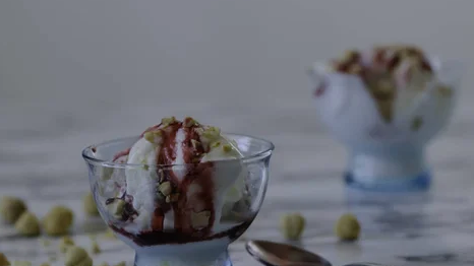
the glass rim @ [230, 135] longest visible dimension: 96mm.
